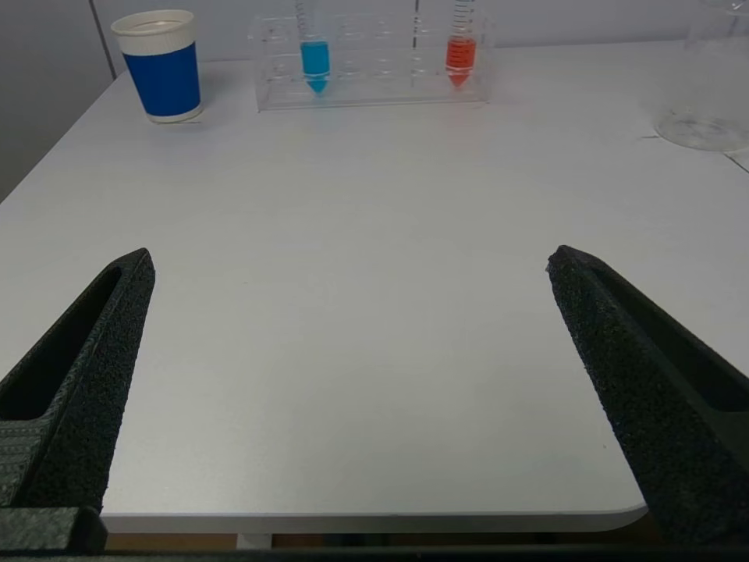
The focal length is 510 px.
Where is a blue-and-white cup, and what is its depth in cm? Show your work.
Pixel: (154, 32)
Edge pixels: (128, 69), (197, 63)
Apparent size = √((197 − 128)² + (69 − 63)²) = 69 px
Physical size ≈ 6.6 cm
Distance = focal length × physical size ÷ apparent size = 510 × 6.6 ÷ 69 = 48.8 cm
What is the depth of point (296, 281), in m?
0.321
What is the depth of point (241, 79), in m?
0.620
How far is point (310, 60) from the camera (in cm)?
51.6
